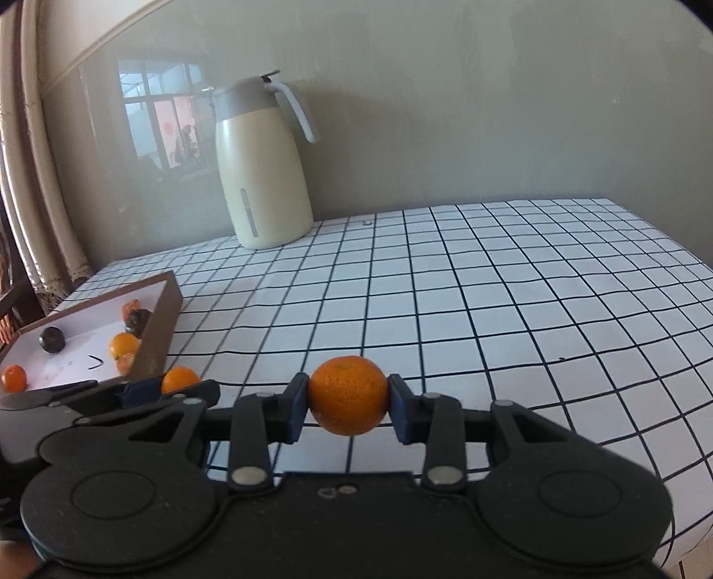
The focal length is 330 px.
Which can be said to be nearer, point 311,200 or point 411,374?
point 411,374

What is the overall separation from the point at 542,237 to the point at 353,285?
0.895 feet

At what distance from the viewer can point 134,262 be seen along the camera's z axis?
622mm

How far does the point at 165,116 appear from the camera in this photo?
506 mm

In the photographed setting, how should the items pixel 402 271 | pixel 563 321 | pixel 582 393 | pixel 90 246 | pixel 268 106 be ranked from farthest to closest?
pixel 90 246 > pixel 268 106 > pixel 402 271 > pixel 563 321 > pixel 582 393

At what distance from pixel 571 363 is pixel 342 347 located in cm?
19.3

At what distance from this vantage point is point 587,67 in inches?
14.34

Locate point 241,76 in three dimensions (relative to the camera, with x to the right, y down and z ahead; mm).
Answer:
(-192, -397, 465)

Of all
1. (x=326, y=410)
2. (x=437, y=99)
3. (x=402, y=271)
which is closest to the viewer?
(x=326, y=410)

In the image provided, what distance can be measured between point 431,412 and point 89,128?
880 mm

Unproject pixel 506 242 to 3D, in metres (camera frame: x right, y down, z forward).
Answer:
(0.206, -0.077, 0.399)

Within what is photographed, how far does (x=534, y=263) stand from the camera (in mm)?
345

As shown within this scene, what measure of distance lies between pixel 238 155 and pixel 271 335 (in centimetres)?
28.3

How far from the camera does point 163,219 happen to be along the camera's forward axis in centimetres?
62.7

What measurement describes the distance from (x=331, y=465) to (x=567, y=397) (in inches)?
6.58

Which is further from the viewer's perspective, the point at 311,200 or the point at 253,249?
the point at 311,200

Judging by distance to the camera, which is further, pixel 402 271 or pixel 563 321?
pixel 402 271

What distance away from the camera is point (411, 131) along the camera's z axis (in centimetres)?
49.5

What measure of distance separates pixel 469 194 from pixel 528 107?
0.660 ft

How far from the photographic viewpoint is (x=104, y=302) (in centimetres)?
37.2

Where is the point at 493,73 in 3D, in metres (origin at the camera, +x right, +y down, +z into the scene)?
(0.240, -0.380, 0.416)

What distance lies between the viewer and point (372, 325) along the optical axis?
303 mm

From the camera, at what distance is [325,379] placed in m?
0.129
